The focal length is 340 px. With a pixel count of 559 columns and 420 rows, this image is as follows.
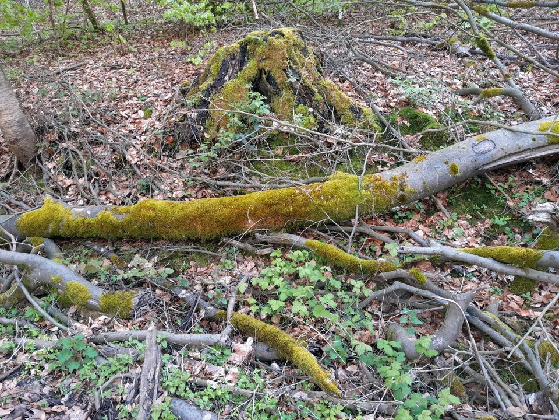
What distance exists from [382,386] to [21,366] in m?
3.28

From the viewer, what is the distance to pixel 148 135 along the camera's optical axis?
593cm

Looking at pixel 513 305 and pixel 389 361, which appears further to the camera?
pixel 513 305

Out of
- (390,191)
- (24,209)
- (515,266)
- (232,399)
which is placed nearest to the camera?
(232,399)

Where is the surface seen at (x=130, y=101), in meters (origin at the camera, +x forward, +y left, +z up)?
(6.76, 2.97, 2.16)

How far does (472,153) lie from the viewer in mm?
4426

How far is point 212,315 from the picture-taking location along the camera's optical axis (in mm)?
3545

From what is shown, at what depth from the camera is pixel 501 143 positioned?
14.8ft

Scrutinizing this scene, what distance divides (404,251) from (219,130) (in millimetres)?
3350

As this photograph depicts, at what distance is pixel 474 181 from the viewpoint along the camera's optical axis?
4.75 meters

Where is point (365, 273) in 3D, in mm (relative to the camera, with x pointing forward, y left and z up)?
(3719, -944, -694)

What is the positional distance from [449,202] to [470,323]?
181 centimetres

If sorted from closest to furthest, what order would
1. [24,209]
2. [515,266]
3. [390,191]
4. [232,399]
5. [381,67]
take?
[232,399] → [515,266] → [390,191] → [24,209] → [381,67]

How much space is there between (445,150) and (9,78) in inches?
329

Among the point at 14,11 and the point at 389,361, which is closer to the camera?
the point at 389,361

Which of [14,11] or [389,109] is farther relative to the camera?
[14,11]

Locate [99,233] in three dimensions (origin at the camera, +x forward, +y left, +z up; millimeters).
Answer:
(4457, 2366, -311)

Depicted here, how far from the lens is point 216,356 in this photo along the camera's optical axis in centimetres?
312

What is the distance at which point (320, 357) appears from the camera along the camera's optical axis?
10.5ft

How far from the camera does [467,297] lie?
10.5ft

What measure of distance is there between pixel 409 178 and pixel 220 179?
2.67 metres

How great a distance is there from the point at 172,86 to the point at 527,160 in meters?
6.52

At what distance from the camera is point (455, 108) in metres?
5.52
